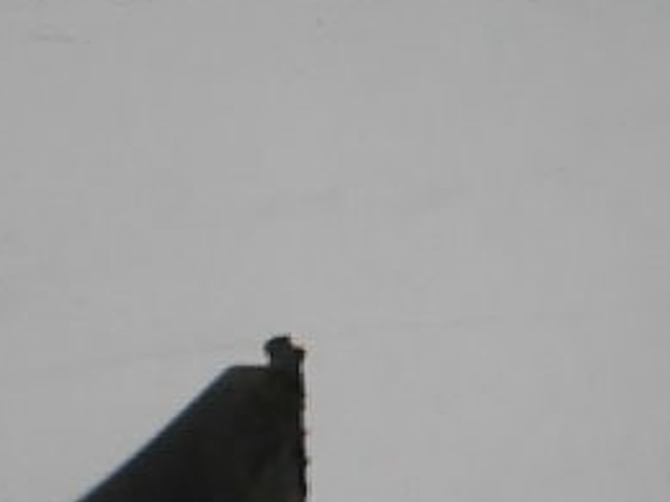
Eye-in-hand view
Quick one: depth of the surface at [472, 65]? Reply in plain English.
From the lens, the surface at [472, 65] is about 32.7 cm away.

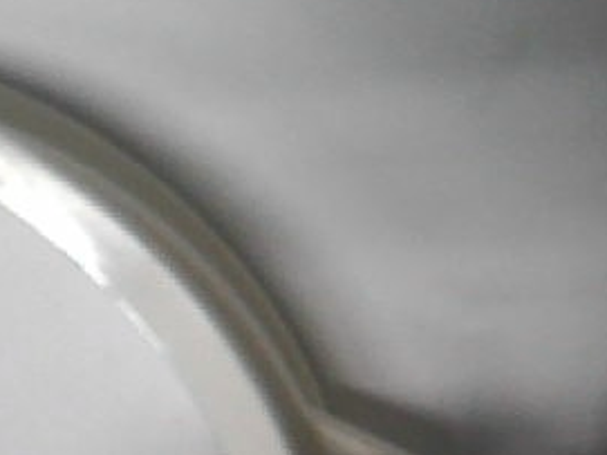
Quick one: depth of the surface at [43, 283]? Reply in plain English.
From the lens, the surface at [43, 283] is about 12.6 cm away.

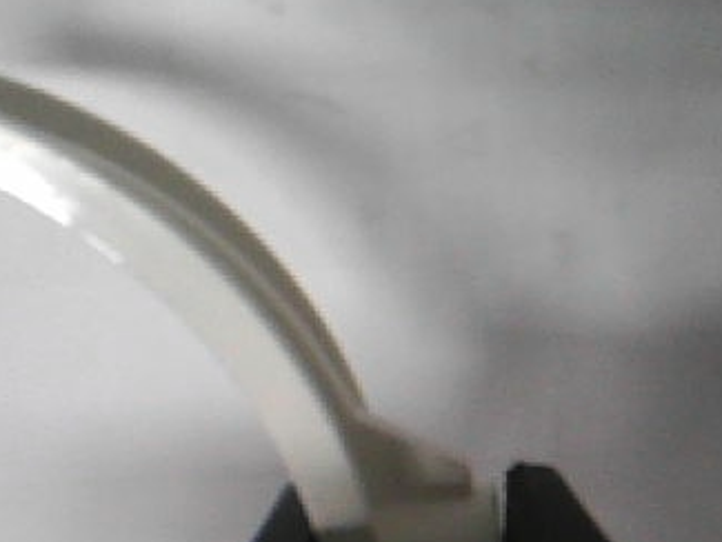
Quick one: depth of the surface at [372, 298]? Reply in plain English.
From the lens, the surface at [372, 298] is about 15.5 cm away.

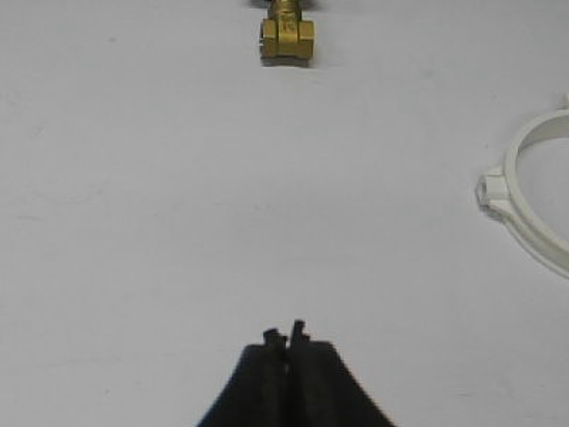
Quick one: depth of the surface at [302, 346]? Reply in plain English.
From the lens, the surface at [302, 346] is about 11.9 cm away.

